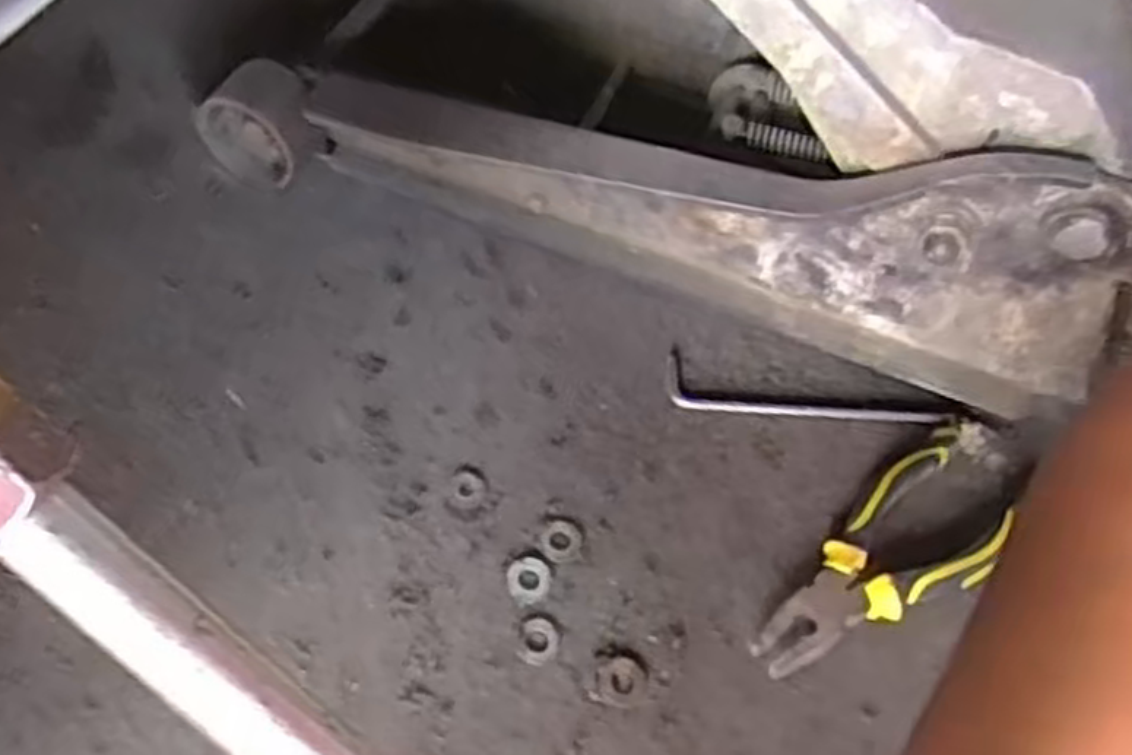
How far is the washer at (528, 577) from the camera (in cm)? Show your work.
Opposite edges: (528, 555), (528, 605)
Physical span ≈ 2.7 cm
Span in pixels = 605 − 555 = 50 px
Focal length ≈ 1090 px
Distance = focal length × physical span ÷ span in pixels = 1090 × 2.7 ÷ 50 = 58.9 cm
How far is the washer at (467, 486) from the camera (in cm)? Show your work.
Opposite edges: (466, 467), (466, 511)
Physical span ≈ 2.6 cm
Span in pixels = 511 − 467 = 44 px
Distance = focal length × physical span ÷ span in pixels = 1090 × 2.6 ÷ 44 = 64.4 cm
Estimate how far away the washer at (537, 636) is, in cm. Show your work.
Opposite edges: (539, 613), (539, 665)
Physical span ≈ 2.7 cm
Span in pixels = 665 − 613 = 52 px
Distance = focal length × physical span ÷ span in pixels = 1090 × 2.7 ÷ 52 = 56.6 cm
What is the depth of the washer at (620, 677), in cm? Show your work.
Opposite edges: (594, 680), (648, 680)
Physical span ≈ 2.8 cm
Span in pixels = 648 − 594 = 54 px
Distance = focal length × physical span ÷ span in pixels = 1090 × 2.8 ÷ 54 = 56.5 cm
